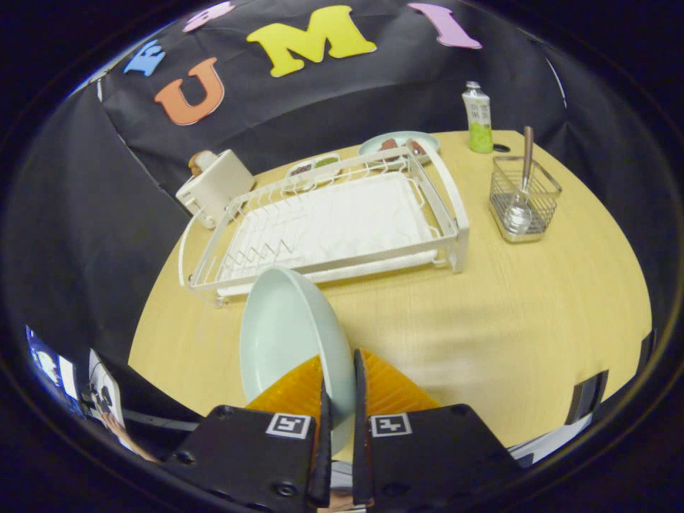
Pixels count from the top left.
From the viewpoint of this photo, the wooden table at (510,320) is 0.20 m away.
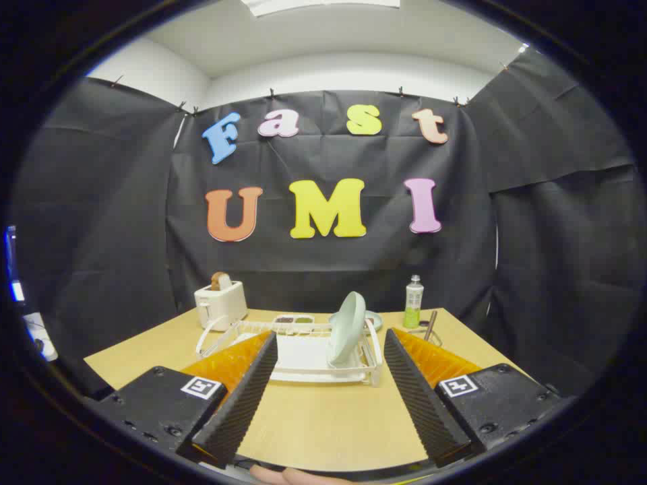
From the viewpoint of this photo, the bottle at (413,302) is 0.66 m away.
